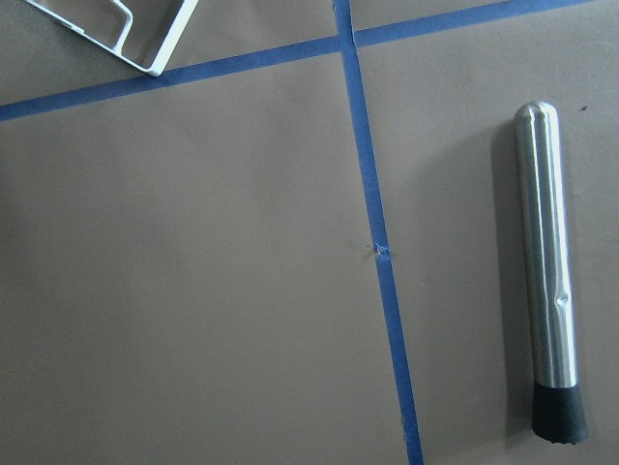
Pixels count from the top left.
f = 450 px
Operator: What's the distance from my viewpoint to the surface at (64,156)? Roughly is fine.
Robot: 30 centimetres.
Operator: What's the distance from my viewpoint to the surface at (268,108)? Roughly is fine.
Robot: 29 centimetres.
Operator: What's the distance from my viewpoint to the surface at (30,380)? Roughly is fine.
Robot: 32 centimetres.
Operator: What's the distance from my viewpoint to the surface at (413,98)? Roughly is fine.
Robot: 28 centimetres.
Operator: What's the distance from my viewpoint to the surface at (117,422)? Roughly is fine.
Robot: 32 centimetres.
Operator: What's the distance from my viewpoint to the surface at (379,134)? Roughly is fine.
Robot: 28 centimetres.
